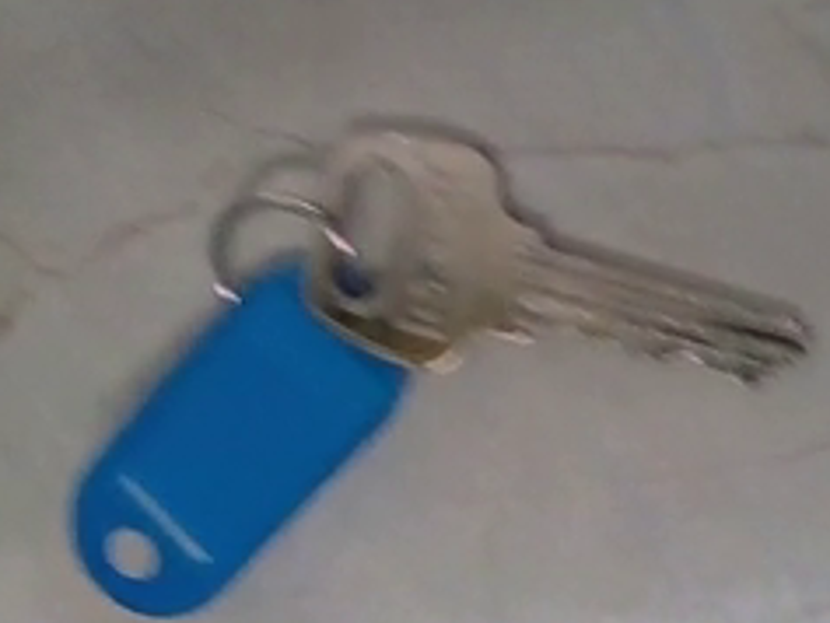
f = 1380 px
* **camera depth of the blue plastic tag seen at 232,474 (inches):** 6
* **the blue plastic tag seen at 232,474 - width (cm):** 2
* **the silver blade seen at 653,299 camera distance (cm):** 14
